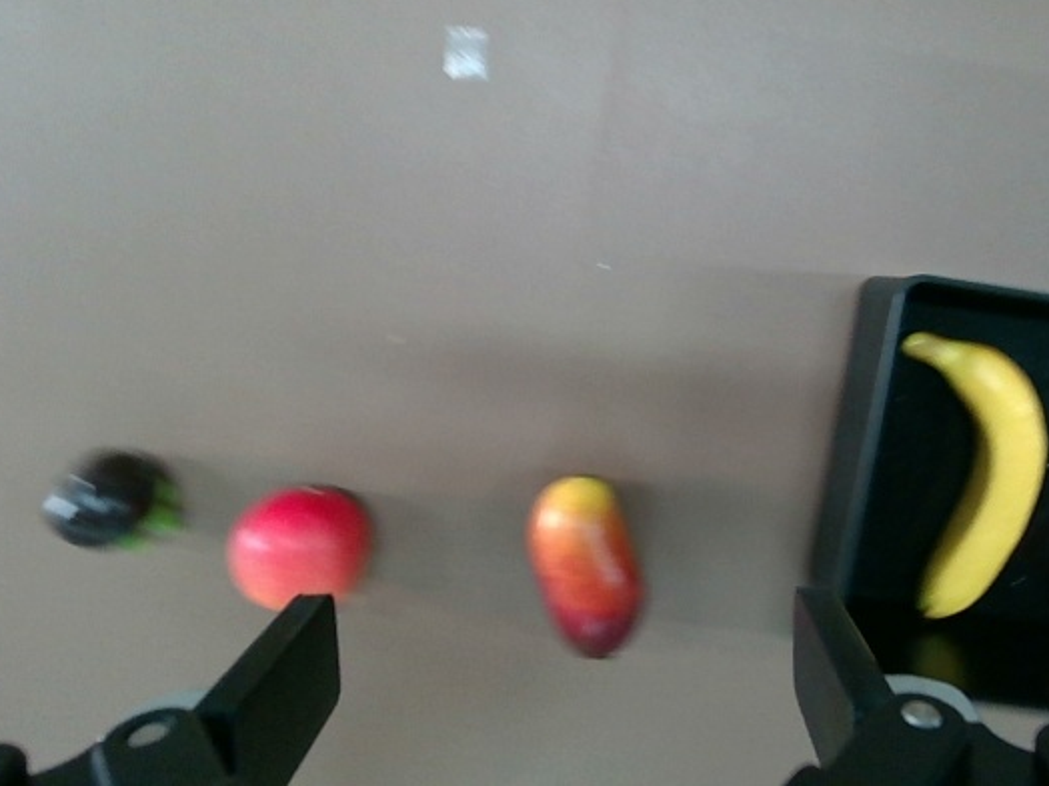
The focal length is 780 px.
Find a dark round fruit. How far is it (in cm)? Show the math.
Pixel: (109, 499)
Edges: (106, 453), (116, 546)
Span in the image = √((116 - 106)² + (546 - 453)²) = 94 px
Real span ≈ 6.0 cm
Distance from the camera = focal length × real span / span in the image = 780 × 6.0 / 94 = 49.8 cm
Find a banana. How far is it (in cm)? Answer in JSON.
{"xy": [987, 467], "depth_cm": 49.9}
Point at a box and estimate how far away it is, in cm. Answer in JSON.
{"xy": [863, 427], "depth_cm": 43.7}
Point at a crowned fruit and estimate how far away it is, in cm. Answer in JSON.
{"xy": [301, 545], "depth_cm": 47.6}
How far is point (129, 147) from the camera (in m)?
0.50
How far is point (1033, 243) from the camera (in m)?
0.51
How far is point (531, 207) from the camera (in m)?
0.50
